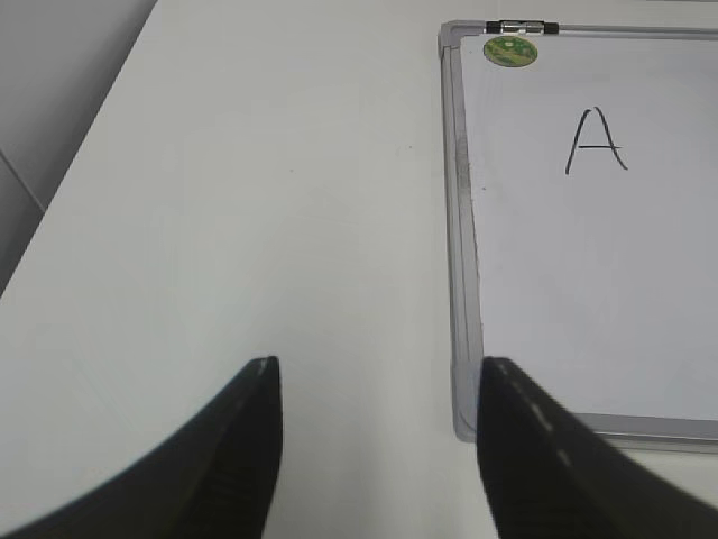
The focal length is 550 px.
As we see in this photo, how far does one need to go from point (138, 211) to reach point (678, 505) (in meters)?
0.457

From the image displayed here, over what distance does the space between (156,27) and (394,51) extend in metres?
0.274

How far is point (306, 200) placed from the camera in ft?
1.537

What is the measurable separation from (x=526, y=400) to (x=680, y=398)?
1.049 ft

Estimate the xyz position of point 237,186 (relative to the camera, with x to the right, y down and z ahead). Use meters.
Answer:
(-0.106, -0.056, 0.479)

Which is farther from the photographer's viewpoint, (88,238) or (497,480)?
(88,238)

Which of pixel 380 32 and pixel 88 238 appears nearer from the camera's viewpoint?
pixel 88 238

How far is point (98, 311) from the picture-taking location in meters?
0.402

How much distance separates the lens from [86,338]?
38.8 centimetres

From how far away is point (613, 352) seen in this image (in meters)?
0.375

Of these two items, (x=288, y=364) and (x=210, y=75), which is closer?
(x=288, y=364)

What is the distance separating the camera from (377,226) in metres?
0.449

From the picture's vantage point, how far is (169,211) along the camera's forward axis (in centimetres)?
46.2

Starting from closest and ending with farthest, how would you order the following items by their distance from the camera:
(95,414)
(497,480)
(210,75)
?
1. (497,480)
2. (95,414)
3. (210,75)

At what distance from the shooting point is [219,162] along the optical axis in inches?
19.58

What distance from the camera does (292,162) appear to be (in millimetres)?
497

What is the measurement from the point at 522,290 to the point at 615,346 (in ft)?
0.233

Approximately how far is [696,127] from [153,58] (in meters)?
0.545

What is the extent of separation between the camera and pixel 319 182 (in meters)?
0.481

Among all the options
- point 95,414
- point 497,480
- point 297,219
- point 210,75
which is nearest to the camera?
point 497,480

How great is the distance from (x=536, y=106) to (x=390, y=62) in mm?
160

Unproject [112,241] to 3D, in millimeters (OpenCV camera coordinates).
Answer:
(-196, -7, 442)

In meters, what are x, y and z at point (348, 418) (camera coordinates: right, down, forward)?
(-0.007, 0.106, 0.352)
